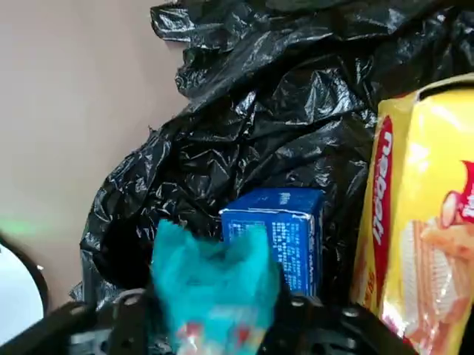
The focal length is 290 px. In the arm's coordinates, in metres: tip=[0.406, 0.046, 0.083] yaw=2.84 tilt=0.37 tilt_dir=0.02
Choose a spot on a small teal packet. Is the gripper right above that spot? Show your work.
Small teal packet: at (211, 285)
Spot straight below the gripper: (223, 274)
Error right in the image ≈ 0.011 m (as if seen from straight overhead; perspective puts the point's pixel left of the landing spot)
Error up in the image ≈ 0.018 m (as if seen from straight overhead; perspective puts the point's pixel below the landing spot)
Image right, in the arm's axes = (cos(yaw), sin(yaw)) = (cos(2.84), sin(2.84)) = (-0.955, 0.297)
Image up, in the arm's axes = (-sin(yaw), cos(yaw)) = (-0.297, -0.955)
Move = error right · image right + error up · image up = 0.011 · (-0.955, 0.297) + 0.018 · (-0.297, -0.955) = (-0.016, -0.014) m
Goal = tip + move = (0.406, 0.046) + (-0.016, -0.014) = (0.390, 0.032) m
Length of the move = √((-0.016)² + (-0.014)²) = 0.021 m
Lined up (within 0.02 m)? 0.021 ≥ 0.02, so no
